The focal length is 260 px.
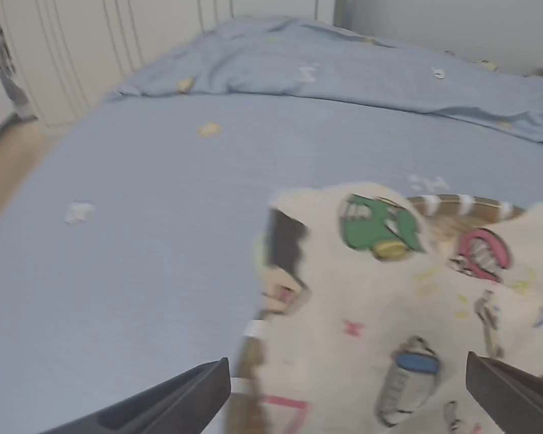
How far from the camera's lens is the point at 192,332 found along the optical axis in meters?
0.19

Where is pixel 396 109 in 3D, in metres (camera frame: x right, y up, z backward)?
(0.198, 0.184, -0.386)

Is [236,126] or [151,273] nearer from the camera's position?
[151,273]

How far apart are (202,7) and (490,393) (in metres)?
1.11

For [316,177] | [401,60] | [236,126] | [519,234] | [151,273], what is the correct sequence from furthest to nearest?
[401,60] > [236,126] > [316,177] > [151,273] > [519,234]

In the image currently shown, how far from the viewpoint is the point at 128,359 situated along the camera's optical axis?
7.01 inches

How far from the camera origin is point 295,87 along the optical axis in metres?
0.42

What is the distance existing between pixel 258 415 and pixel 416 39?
157.3cm

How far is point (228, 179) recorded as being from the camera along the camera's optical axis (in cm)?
29.2

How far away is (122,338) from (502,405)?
23.6cm

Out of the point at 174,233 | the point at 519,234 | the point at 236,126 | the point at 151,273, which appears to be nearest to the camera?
the point at 519,234

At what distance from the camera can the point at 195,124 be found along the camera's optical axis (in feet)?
1.27

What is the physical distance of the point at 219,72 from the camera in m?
0.46

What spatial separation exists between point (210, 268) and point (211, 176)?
0.12m

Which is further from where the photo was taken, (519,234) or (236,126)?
(236,126)

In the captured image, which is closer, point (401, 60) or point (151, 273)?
point (151, 273)

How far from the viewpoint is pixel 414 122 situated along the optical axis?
0.36 meters

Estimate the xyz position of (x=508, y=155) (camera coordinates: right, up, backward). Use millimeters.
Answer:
(359, 107, -295)

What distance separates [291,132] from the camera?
1.145 ft

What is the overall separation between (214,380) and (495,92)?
0.61m

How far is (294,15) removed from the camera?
0.76 metres

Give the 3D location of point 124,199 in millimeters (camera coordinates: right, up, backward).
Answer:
(-167, 20, -293)

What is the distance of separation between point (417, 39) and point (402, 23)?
0.12m
